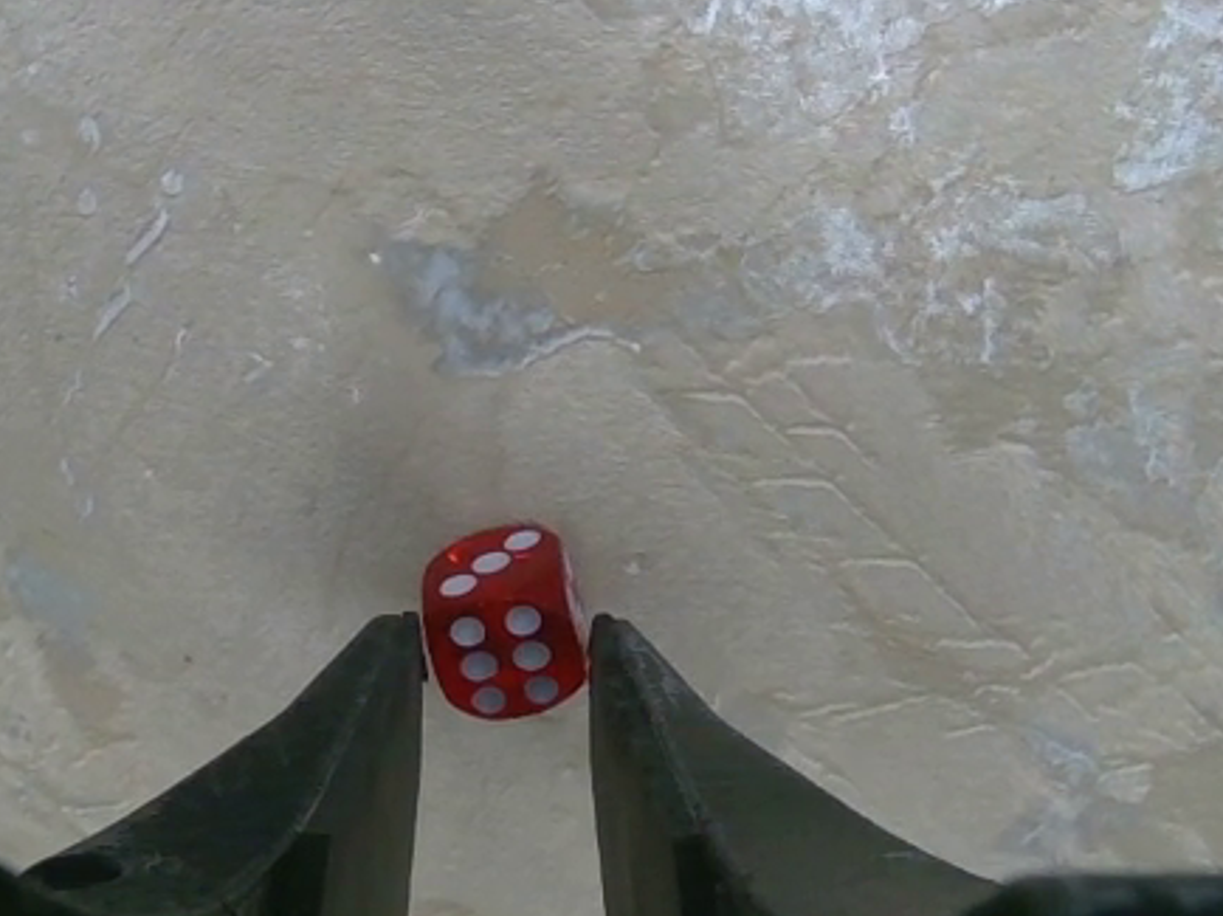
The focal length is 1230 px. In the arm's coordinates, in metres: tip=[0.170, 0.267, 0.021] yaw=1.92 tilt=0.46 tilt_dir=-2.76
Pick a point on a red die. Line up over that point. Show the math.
Red die: pixel (503, 607)
Going straight down, the gripper lands at: (498, 693)
Offset right in the image: about 0.001 m
Offset up in the image: about 0.012 m
Image right, in the arm's axes = (cos(yaw), sin(yaw)) = (cos(1.92), sin(1.92)) = (-0.342, 0.940)
Image up, in the arm's axes = (-sin(yaw), cos(yaw)) = (-0.940, -0.342)
Move = offset right * image right + offset up * image up = 0.001 * (-0.342, 0.940) + 0.012 * (-0.940, -0.342) = (-0.012, -0.003) m
New position = tip + move = (0.170, 0.267) + (-0.012, -0.003) = (0.158, 0.264) m
Length of the move = sqrt((-0.012)^2 + (-0.003)^2) = 0.012 m
Lined up before the move (within 0.02 m)? 0.012 < 0.02, so yes
